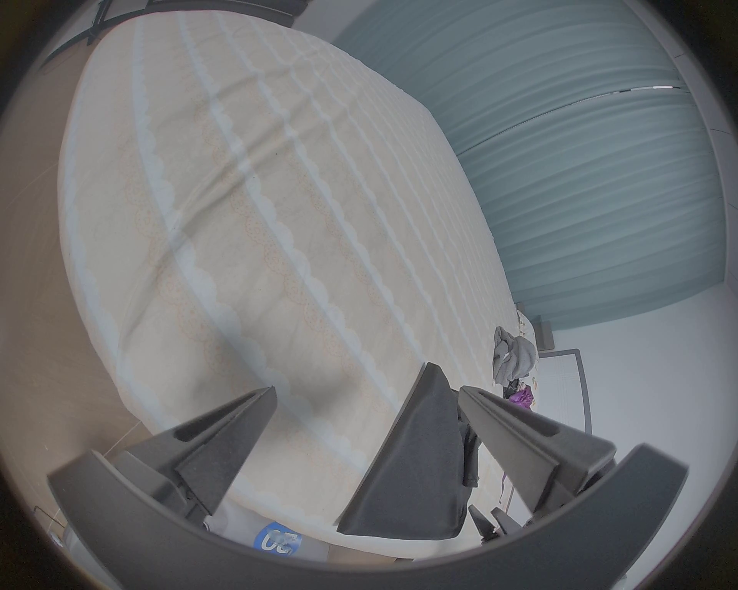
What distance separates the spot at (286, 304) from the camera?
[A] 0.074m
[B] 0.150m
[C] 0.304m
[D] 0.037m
B
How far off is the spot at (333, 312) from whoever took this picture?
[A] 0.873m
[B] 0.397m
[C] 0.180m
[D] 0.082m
C
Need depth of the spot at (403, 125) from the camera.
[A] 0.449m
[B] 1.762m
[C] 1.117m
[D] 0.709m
A
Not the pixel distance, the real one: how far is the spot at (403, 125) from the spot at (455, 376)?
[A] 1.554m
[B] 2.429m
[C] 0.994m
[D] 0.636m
D
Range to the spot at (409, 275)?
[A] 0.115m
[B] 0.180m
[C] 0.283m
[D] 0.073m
C
